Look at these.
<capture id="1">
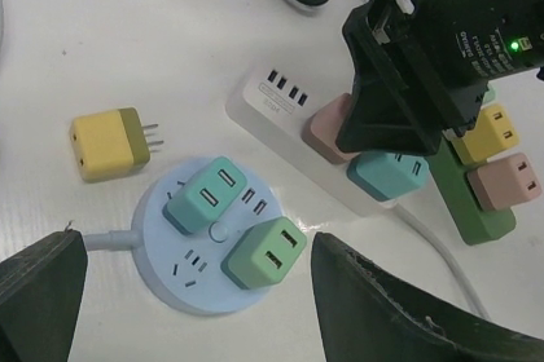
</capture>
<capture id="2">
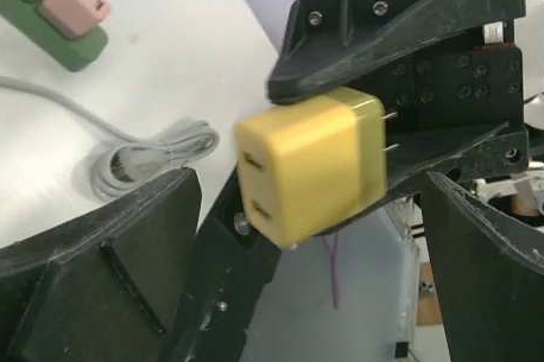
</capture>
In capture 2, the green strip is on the left.
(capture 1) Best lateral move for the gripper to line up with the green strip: right.
